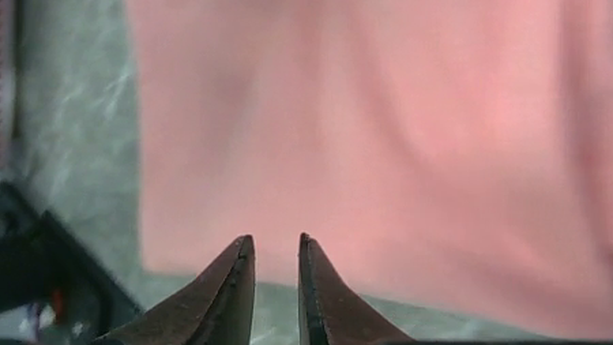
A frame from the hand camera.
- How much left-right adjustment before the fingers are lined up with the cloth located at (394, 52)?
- right 41mm
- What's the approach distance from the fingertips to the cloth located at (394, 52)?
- 78mm
